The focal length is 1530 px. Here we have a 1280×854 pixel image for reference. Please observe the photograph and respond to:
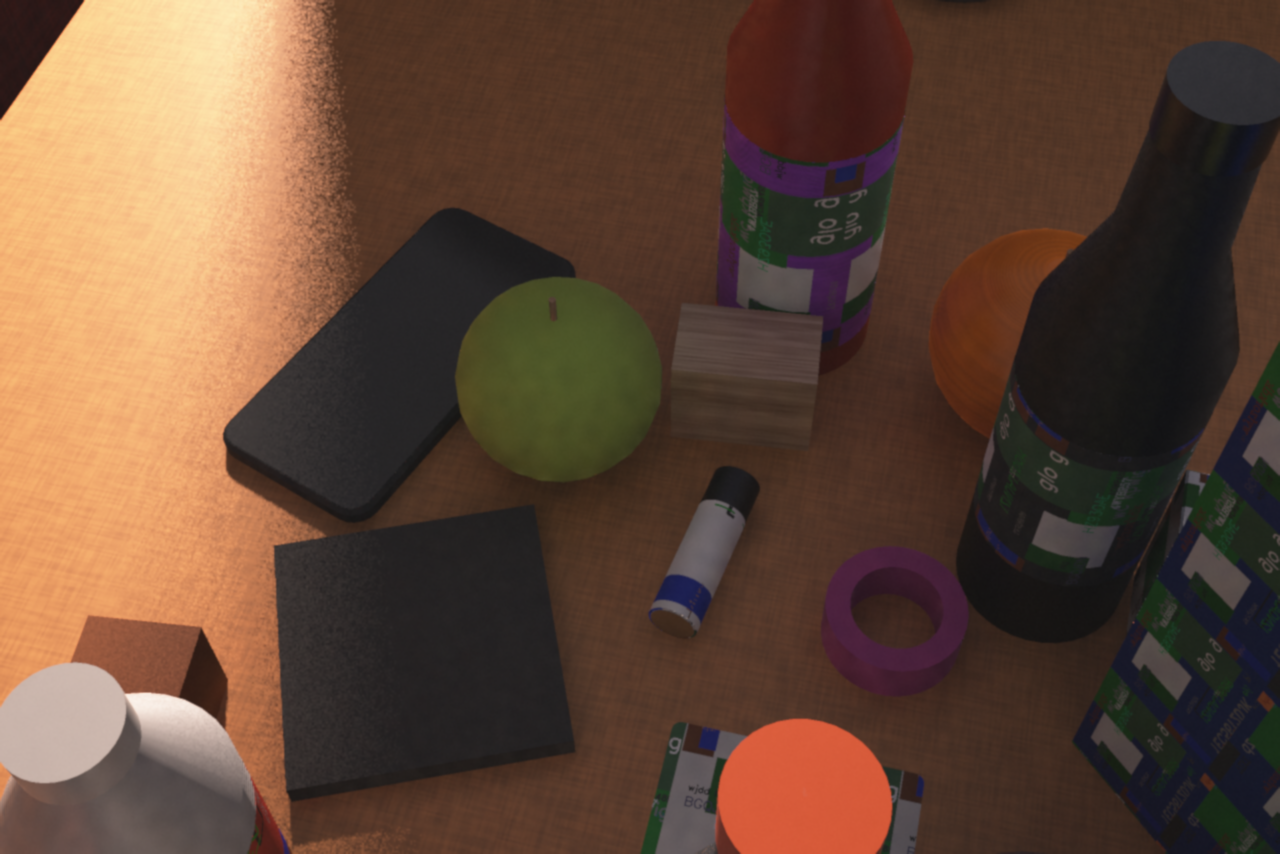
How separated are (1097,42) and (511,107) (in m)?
0.28

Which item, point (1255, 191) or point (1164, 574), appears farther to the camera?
point (1255, 191)

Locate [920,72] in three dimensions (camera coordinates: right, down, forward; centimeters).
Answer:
(13.1, -16.5, 71.5)

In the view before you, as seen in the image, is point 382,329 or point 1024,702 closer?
point 1024,702

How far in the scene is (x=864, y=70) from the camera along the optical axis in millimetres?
493

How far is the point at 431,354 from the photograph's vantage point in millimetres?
609

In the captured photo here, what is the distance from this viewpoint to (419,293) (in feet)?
2.06

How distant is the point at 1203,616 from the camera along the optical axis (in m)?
0.42

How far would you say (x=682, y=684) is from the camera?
1.747 ft

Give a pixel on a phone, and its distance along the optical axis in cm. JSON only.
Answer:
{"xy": [384, 368], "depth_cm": 60.5}

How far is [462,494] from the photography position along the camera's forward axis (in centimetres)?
58.0

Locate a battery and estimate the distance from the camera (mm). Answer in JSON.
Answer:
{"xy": [704, 552], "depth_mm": 542}

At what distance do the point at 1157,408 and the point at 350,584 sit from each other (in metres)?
0.28

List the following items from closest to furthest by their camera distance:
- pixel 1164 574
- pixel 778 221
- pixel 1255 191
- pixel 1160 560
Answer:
pixel 1164 574
pixel 1160 560
pixel 778 221
pixel 1255 191

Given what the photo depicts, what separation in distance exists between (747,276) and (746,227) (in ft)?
0.08

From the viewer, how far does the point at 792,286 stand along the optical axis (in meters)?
0.57

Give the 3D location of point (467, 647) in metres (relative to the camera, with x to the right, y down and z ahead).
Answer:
(-0.060, 0.076, 0.531)

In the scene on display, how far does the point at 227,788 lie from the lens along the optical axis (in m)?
0.39

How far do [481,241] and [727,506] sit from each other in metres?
0.17
